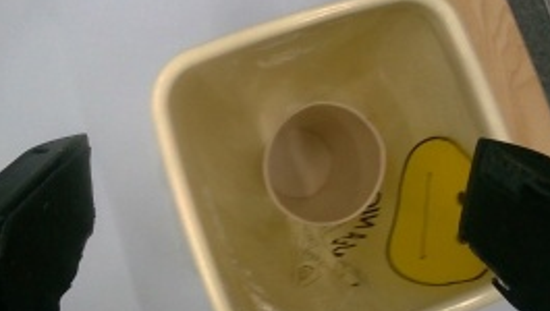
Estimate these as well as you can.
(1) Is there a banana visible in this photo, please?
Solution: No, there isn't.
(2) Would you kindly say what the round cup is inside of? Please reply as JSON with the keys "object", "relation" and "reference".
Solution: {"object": "cup", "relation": "in", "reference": "bin"}
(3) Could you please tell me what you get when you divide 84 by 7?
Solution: Dividing 84 by 7 gives 12.
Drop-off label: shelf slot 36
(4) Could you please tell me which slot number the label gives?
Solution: Slot 36.
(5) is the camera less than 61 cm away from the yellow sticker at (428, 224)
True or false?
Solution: True.
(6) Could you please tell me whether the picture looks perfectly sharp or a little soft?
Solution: A little soft.
